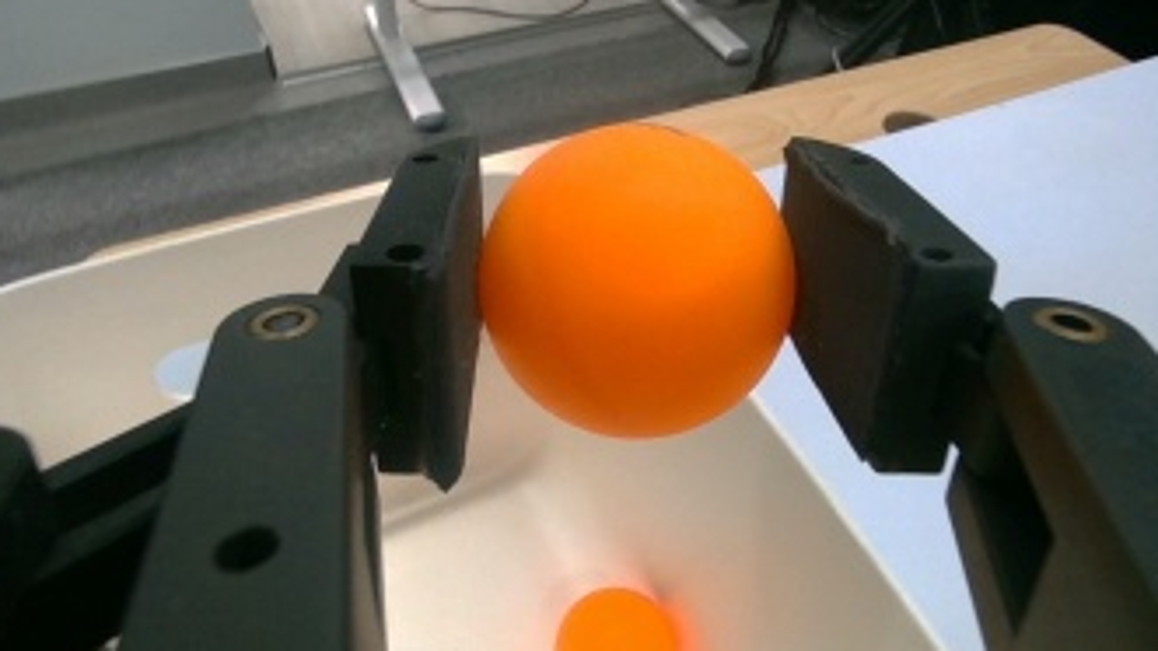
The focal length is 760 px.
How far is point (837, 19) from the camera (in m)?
2.000
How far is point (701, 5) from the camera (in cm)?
210.8
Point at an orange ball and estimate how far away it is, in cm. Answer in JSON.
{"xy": [617, 645], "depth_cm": 25.2}
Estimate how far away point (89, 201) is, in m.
1.406
